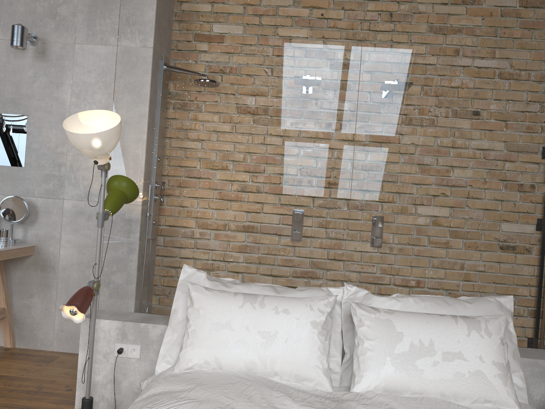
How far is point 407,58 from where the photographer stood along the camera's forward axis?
265 centimetres

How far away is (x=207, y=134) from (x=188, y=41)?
547 mm

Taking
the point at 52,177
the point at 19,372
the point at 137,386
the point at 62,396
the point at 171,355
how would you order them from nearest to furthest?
1. the point at 171,355
2. the point at 137,386
3. the point at 62,396
4. the point at 19,372
5. the point at 52,177

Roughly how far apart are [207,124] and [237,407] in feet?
5.12

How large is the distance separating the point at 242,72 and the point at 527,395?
229cm

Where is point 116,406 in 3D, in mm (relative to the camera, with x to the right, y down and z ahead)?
(-839, 1082, 2535)

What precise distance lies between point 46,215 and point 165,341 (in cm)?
169

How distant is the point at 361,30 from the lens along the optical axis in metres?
2.66

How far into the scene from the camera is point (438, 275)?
263cm

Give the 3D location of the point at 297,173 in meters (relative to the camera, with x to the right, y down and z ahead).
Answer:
(0.14, -0.18, 2.68)

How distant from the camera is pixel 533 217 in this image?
8.54ft

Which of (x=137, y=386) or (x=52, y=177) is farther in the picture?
(x=52, y=177)

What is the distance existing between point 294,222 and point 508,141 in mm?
1269

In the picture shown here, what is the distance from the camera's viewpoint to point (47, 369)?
10.0 feet

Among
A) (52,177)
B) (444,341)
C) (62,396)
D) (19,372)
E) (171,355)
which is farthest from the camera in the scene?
(52,177)

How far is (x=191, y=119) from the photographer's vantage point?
272 centimetres

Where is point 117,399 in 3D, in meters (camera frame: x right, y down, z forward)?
(-0.83, 1.05, 2.53)

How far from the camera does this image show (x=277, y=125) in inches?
106

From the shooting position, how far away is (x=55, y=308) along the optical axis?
3421 mm

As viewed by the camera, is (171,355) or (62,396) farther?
(62,396)

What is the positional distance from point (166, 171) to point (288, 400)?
1.47m

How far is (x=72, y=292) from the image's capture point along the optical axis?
11.2ft

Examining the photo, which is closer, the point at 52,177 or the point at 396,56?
the point at 396,56
